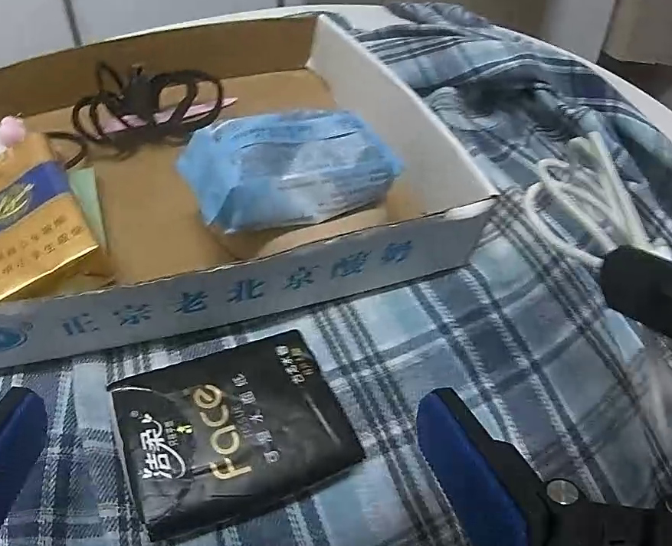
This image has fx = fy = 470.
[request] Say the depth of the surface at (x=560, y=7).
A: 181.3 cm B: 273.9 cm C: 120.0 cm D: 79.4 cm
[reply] C
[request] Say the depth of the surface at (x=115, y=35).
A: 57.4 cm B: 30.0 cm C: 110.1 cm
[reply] C
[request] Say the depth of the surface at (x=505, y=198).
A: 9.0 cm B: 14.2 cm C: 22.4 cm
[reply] C
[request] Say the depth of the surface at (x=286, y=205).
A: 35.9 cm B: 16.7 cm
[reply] B
